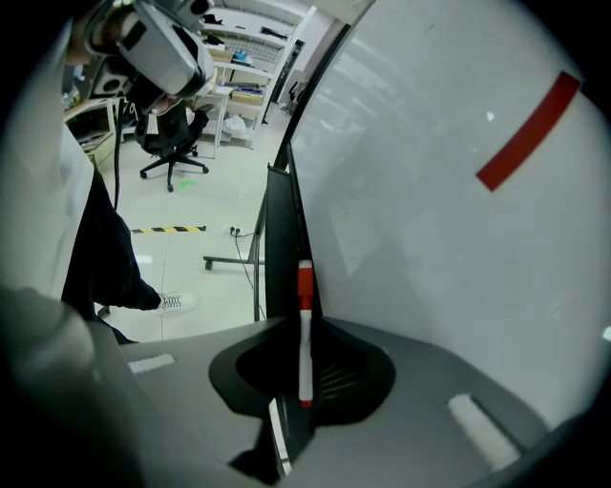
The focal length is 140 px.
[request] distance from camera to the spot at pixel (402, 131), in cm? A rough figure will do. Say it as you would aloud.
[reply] six centimetres
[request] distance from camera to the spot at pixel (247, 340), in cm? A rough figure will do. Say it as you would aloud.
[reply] six centimetres
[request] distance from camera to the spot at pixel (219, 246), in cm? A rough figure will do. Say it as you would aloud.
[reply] eighty-seven centimetres
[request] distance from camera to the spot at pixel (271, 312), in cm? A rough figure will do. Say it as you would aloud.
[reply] thirteen centimetres
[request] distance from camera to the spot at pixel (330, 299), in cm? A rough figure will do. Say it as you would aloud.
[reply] eleven centimetres
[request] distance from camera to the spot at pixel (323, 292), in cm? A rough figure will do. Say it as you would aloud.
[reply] twelve centimetres
